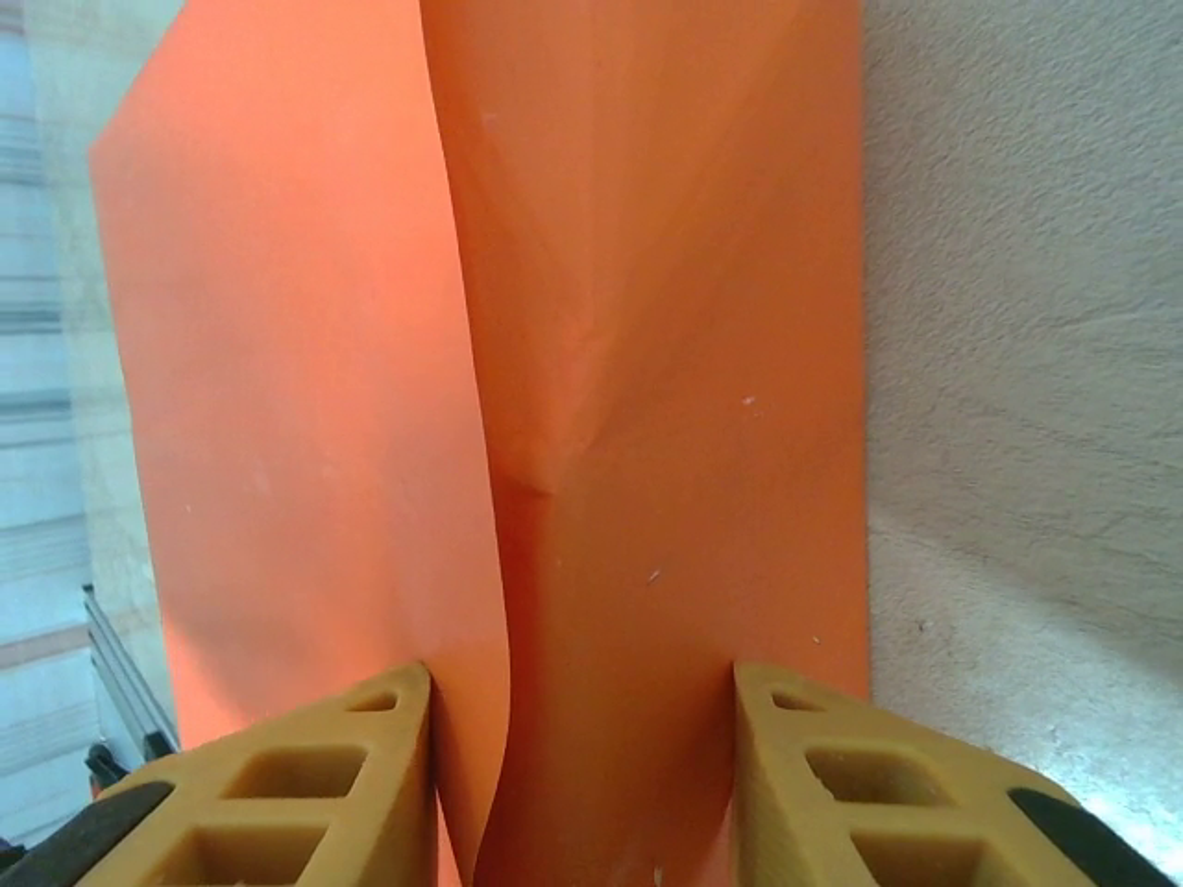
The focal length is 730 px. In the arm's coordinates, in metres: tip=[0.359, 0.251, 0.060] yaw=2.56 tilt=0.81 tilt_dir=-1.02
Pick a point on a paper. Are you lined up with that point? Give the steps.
Paper: at (629, 370)
Spot straight below the gripper: (592, 701)
Error right in the picture ~ 0.011 m
Error up in the picture ~ 0.043 m
Picture right, in the arm's axes = (cos(yaw), sin(yaw)) = (cos(2.56), sin(2.56)) = (-0.836, 0.549)
Picture up, in the arm's axes = (-sin(yaw), cos(yaw)) = (-0.549, -0.836)
Move = error right * picture right + error up * picture up = 0.011 * (-0.836, 0.549) + 0.043 * (-0.549, -0.836) = (-0.033, -0.030) m
New position = tip + move = (0.359, 0.251) + (-0.033, -0.030) = (0.326, 0.221) m
Length of the move = sqrt((-0.033)**2 + (-0.030)**2) = 0.045 m
Lined up (within 0.02 m)? 0.045 >= 0.02, so no
